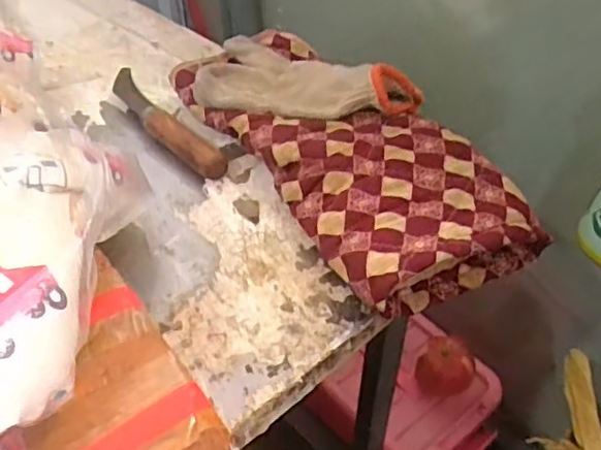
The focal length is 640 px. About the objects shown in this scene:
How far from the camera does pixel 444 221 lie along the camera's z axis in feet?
1.389

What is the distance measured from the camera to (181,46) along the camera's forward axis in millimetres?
693

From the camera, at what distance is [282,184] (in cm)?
50.2

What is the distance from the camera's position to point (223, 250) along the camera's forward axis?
0.475 m

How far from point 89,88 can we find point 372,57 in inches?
14.93

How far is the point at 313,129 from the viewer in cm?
50.6

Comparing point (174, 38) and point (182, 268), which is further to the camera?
point (174, 38)

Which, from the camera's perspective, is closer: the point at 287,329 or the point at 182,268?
the point at 287,329

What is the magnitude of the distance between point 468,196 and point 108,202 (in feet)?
0.799

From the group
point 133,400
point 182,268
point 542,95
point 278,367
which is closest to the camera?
point 133,400

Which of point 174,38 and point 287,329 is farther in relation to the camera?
point 174,38

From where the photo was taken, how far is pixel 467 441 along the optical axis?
809 mm

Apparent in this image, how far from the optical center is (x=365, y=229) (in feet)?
1.417

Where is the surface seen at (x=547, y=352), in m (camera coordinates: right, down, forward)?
(0.317, 0.163, 0.820)

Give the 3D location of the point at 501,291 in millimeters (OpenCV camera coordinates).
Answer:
(256, 85, 815)

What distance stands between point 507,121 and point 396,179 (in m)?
0.331

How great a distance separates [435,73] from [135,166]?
1.557 ft

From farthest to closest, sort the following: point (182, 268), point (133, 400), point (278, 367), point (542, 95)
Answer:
point (542, 95)
point (182, 268)
point (278, 367)
point (133, 400)

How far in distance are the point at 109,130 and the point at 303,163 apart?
0.681 feet

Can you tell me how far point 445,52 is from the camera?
0.787m

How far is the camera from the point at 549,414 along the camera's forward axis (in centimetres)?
86.4

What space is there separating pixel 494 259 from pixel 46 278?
30.4 centimetres

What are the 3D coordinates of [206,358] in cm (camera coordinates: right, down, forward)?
(-6.0, 8.5, 40.6)
